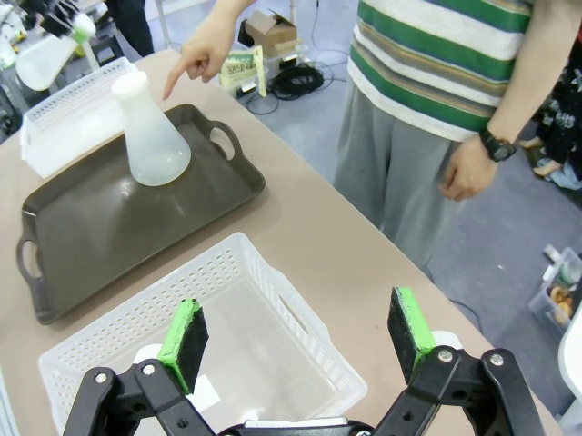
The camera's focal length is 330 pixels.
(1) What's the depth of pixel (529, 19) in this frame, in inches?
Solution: Close to 12 in.
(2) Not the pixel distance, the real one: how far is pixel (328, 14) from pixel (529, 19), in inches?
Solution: I'd say 129 in.
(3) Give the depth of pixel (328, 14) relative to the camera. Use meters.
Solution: I'd estimate 2.95 m.
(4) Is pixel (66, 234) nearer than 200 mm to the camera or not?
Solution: Nope.
